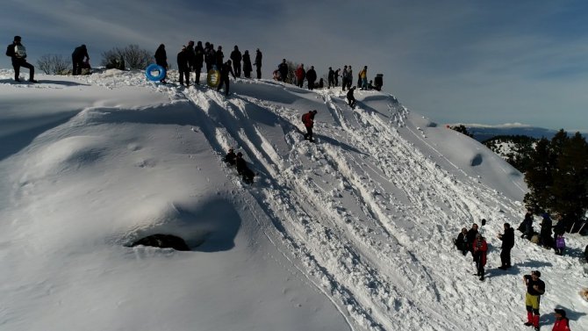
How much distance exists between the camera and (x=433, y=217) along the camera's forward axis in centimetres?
1388

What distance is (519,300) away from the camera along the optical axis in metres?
9.94

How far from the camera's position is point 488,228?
14156 millimetres

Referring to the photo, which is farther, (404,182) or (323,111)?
(323,111)

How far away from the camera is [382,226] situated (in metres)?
12.5

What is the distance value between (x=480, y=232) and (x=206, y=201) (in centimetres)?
1124

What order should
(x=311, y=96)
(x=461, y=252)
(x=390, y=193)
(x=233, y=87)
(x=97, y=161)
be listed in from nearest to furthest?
(x=97, y=161)
(x=461, y=252)
(x=390, y=193)
(x=233, y=87)
(x=311, y=96)

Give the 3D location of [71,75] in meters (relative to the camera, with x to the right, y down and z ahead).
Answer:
(-11.56, -4.70, 17.56)

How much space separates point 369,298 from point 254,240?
335 centimetres

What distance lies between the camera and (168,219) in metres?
8.16

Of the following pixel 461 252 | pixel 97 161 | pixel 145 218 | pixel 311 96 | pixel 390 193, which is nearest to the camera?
pixel 145 218

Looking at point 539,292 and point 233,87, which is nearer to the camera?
point 539,292

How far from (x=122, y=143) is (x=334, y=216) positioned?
294 inches

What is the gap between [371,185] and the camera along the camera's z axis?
47.4 ft

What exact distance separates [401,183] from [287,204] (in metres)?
6.66

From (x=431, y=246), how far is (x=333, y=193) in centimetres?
393

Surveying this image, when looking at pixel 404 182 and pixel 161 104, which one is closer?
pixel 161 104

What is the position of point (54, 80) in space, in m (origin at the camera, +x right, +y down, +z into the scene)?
(-10.04, -3.58, 14.20)

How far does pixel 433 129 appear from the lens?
23.2 meters

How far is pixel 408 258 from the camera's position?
11078mm

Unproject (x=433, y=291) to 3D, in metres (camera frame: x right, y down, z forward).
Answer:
(4.06, 3.69, 9.87)

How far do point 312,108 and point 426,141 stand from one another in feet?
25.2

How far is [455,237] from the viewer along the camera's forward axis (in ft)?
42.3
